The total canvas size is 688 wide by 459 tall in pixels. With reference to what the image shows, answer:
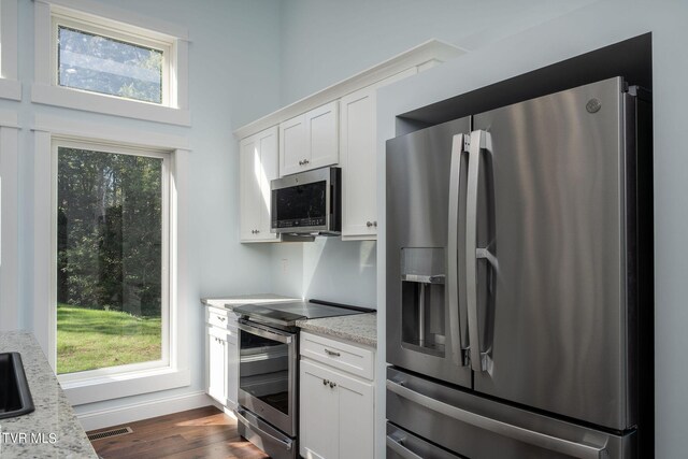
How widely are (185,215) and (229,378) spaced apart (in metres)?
1.33

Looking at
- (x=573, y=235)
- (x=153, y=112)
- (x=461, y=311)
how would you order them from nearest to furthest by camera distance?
(x=573, y=235), (x=461, y=311), (x=153, y=112)

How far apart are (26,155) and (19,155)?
0.12 feet

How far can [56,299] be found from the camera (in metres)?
3.43

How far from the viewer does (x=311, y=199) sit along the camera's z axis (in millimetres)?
3031

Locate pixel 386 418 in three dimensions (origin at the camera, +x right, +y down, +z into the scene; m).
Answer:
(0.17, 0.75, 1.93)

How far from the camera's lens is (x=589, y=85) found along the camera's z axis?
122 centimetres

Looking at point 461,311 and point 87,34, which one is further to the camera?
point 87,34

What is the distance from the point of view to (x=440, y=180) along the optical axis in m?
1.64

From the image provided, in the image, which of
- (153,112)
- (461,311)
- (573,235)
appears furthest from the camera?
(153,112)

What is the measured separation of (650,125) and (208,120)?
340 cm

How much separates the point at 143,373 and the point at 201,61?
8.28 feet

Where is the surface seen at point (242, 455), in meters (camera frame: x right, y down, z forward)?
(-0.63, 1.40, 3.00)

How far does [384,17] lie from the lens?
3184mm

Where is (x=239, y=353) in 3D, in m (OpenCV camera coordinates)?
(-0.70, 0.83, 3.25)

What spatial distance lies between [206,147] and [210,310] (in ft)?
4.34

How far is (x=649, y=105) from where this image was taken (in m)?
1.28

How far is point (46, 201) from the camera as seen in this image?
330 cm

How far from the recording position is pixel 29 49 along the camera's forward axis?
326cm

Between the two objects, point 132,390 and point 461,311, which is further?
point 132,390

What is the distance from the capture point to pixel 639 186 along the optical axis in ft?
4.08

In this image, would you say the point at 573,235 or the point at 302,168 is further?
the point at 302,168

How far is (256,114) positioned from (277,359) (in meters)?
2.30
